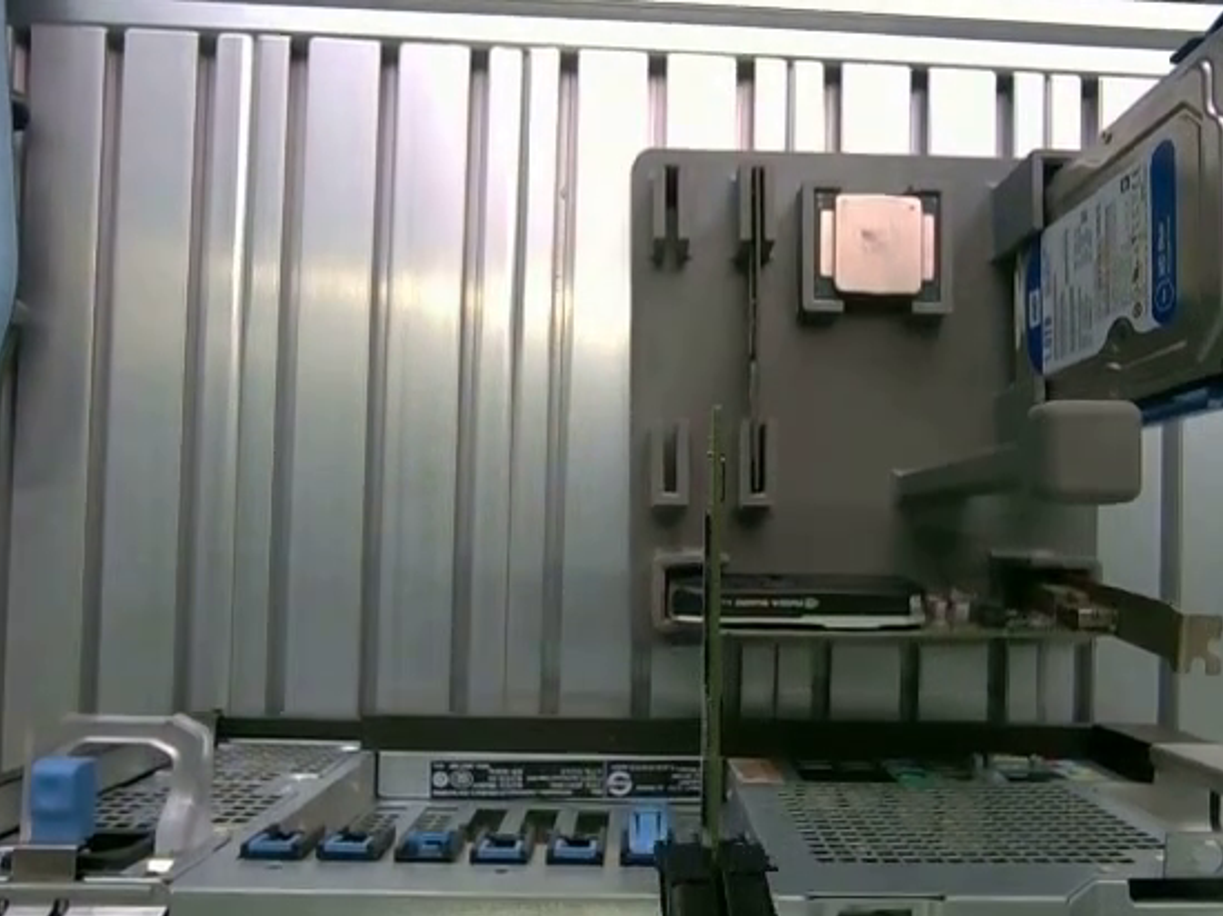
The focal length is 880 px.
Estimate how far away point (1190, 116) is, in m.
0.262
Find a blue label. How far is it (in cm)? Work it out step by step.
Location: (1164, 161)
Endpoints: (1164, 141), (1164, 323)
Size in pixels = 323 − 141 = 182 px
True size ≈ 5.7 cm
Depth = focal length × true size / size in pixels = 880 × 5.7 / 182 = 27.6 cm
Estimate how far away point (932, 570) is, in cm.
38.3
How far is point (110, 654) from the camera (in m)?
0.374
